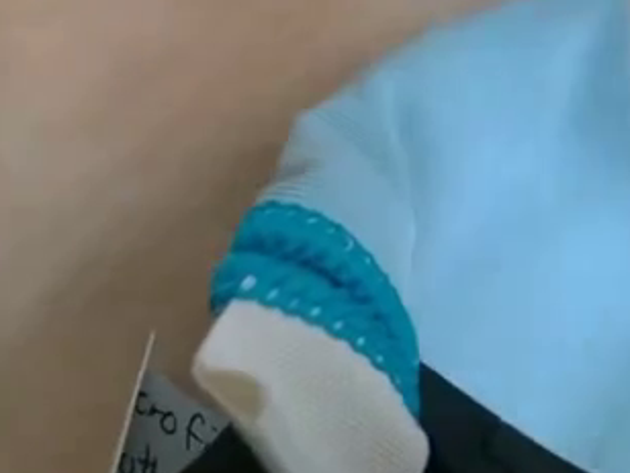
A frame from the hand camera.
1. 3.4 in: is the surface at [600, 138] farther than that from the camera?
Yes
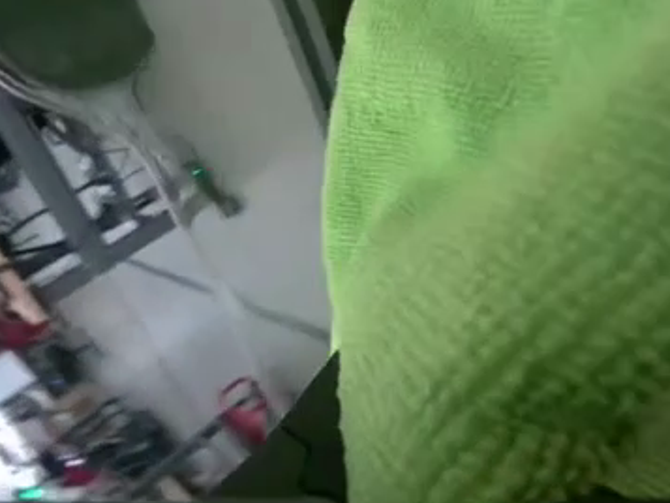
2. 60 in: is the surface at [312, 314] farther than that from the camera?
Yes
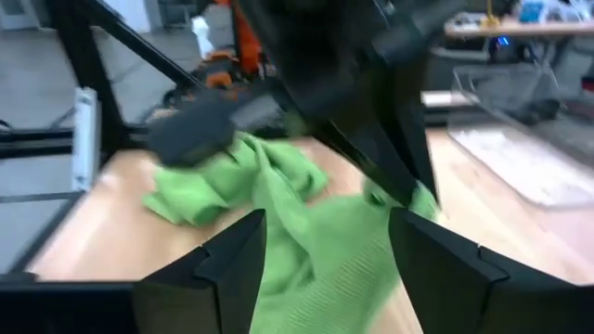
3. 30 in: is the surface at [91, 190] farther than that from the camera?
No
